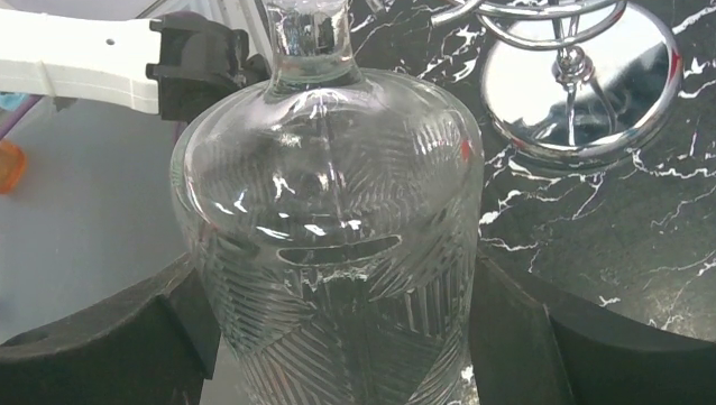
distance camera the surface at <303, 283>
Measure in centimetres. 9.0 centimetres
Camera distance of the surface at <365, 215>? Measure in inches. 3.3 inches
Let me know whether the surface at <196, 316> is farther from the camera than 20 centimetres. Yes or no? no
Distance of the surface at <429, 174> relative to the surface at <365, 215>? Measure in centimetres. 1.5 centimetres
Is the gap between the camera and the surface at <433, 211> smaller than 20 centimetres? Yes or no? yes
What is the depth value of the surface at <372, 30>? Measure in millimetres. 497 millimetres
